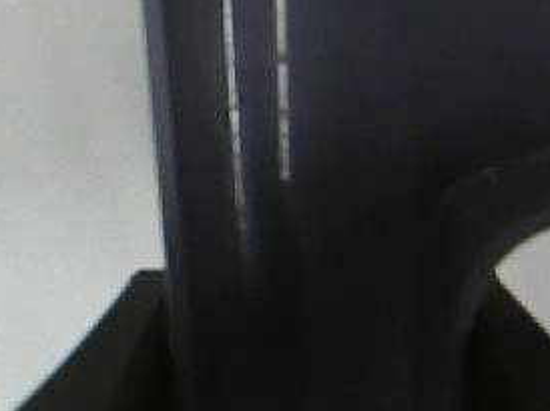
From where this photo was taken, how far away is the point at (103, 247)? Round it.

19 cm

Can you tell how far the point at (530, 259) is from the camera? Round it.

18 cm

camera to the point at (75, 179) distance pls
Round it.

18 cm

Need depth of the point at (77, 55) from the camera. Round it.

17 cm

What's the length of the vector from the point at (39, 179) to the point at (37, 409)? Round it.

10 cm

